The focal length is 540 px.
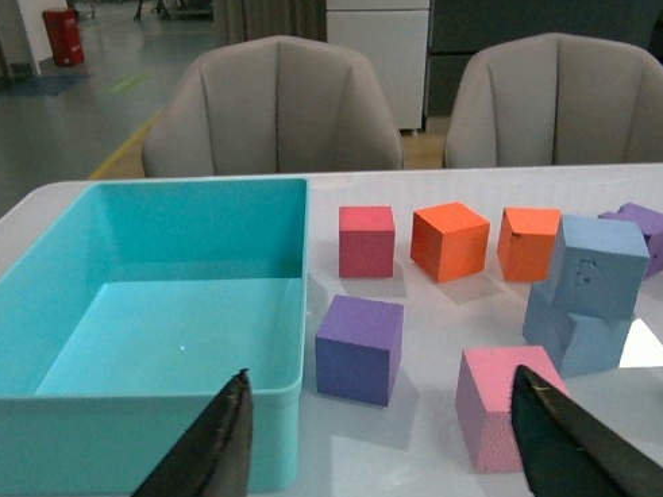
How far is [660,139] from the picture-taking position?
3.221 feet

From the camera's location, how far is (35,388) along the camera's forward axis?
0.438 meters

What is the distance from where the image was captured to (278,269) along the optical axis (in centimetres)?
59.9

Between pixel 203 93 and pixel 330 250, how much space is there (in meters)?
0.538

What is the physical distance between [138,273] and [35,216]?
252 mm

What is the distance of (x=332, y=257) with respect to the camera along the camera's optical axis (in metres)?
0.634

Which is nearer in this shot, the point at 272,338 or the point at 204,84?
the point at 272,338

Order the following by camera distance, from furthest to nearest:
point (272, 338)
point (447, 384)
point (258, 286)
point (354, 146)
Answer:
point (354, 146) > point (258, 286) > point (272, 338) > point (447, 384)

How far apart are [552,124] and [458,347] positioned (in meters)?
0.722

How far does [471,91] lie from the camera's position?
1012 mm

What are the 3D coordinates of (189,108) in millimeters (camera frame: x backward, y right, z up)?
(-1004, -266, 261)

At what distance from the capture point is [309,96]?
1.027 meters

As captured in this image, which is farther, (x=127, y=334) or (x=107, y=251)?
(x=107, y=251)

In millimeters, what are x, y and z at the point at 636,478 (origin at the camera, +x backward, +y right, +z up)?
(-71, 40, -30)

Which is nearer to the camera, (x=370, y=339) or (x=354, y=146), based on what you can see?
(x=370, y=339)

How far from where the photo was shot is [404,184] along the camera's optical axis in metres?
0.821

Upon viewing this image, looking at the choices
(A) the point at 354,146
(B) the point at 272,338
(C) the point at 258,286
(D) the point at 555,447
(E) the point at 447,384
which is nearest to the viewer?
(D) the point at 555,447

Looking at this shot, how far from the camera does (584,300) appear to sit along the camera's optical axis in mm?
422

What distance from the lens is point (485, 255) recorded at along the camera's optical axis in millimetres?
627

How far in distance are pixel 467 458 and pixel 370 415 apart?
0.079m

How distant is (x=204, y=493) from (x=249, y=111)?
1.027 m

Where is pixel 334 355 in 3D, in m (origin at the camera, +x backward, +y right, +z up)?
(-0.408, 0.002, -0.081)

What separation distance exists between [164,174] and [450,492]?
0.783 metres
